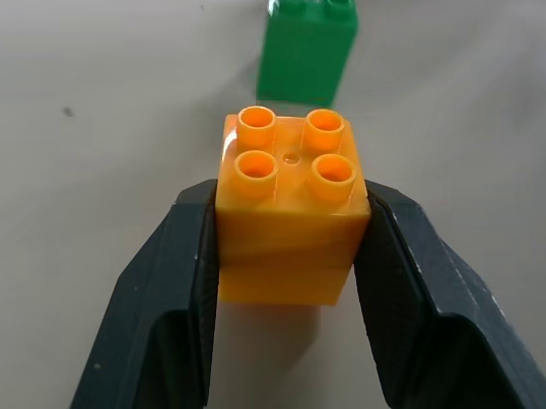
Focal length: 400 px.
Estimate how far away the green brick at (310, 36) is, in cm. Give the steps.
Real span ≈ 3.3 cm
Endpoints: (265, 31), (352, 42)
Apparent span = sqrt((352 - 265)^2 + (42 - 31)^2) = 88 px
Depth = focal length * real span / apparent span = 400 * 3.3 / 88 = 15.0 cm
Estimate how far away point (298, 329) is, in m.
0.098
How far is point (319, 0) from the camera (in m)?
0.153
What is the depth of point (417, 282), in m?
0.063
